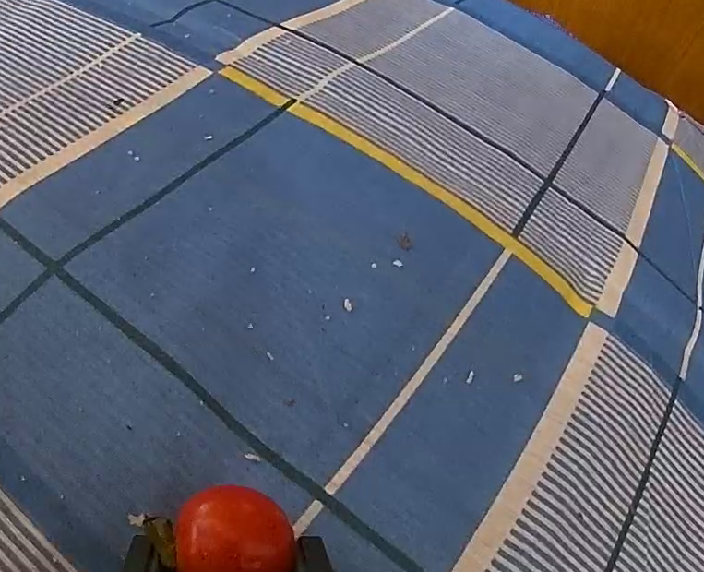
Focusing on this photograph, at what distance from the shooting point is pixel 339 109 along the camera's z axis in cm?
21.5

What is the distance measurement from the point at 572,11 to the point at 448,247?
0.884 feet

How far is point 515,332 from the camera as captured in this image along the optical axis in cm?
17.1

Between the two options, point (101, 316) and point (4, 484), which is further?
point (101, 316)

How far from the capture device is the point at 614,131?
262 mm

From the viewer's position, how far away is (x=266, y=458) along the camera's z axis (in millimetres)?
129

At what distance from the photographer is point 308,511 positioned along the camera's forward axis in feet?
0.407

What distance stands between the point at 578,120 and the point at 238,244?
0.617 feet

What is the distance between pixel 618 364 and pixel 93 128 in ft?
0.643

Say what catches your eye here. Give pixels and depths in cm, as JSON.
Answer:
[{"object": "small red fruit", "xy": [234, 544], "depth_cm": 9.9}, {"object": "blue checked cloth", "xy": [329, 201], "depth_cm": 18.4}]

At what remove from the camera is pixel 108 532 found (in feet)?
0.356

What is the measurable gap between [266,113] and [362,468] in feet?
0.441

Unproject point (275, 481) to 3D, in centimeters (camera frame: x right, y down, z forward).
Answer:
(-1.7, 4.5, 12.6)

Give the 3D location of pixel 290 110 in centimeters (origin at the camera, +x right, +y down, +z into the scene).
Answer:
(-2.1, -6.7, 20.9)

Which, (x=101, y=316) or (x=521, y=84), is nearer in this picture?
(x=101, y=316)

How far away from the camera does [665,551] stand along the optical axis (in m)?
0.141

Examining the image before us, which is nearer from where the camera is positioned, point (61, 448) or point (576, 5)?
point (61, 448)

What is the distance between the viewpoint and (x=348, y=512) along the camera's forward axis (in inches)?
4.97
